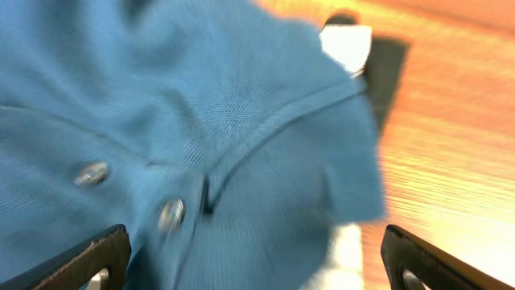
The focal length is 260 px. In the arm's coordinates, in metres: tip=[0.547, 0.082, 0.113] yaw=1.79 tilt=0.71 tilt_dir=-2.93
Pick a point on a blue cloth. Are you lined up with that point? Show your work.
Blue cloth: pixel (188, 91)
Spot straight below the gripper: (255, 224)
Offset right in the image: about -0.035 m
Offset up in the image: about 0.068 m
Image right, in the arm's axes = (cos(yaw), sin(yaw)) = (cos(1.79), sin(1.79)) = (-0.217, 0.976)
Image up, in the arm's axes = (-sin(yaw), cos(yaw)) = (-0.976, -0.217)
Move = offset right * image right + offset up * image up = -0.035 * (-0.217, 0.976) + 0.068 * (-0.976, -0.217) = (-0.059, -0.049) m
Goal = tip + move = (0.547, 0.082) + (-0.059, -0.049) = (0.488, 0.033) m
Distance to move = sqrt((-0.059)^2 + (-0.049)^2) = 0.077 m
Lined up (within 0.02 m)? 0.077 >= 0.02, so no
